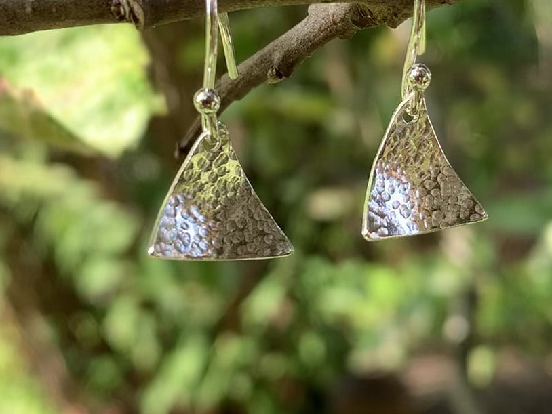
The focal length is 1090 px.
Input: I need the width of the small twig at column 288, row 53. Report lengths in centimetres. Number only.
Output: 0.4
Input: Edge to edge, how wide is the triangular metal charm at column 215, row 211, in centimetres? Number only.
Output: 1.4
Input: Compute the depth of the small twig at column 288, row 53 in camera coordinates. Report lengths in centimetres. Number only.
Output: 11.8
